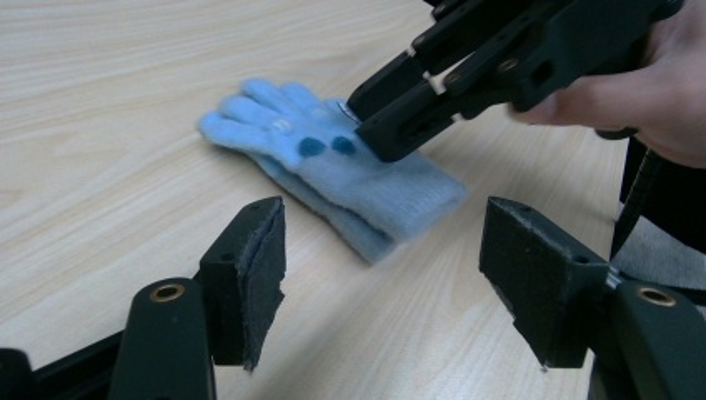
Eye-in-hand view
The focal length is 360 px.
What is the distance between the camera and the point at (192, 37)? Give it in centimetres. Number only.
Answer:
24.9
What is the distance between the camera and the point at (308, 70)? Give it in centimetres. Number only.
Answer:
26.8
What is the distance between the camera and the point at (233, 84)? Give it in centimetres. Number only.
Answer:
23.0
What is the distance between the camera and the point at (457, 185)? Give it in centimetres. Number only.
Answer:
17.8
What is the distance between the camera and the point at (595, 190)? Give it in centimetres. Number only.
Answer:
28.7
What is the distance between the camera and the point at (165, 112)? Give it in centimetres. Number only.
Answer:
19.6
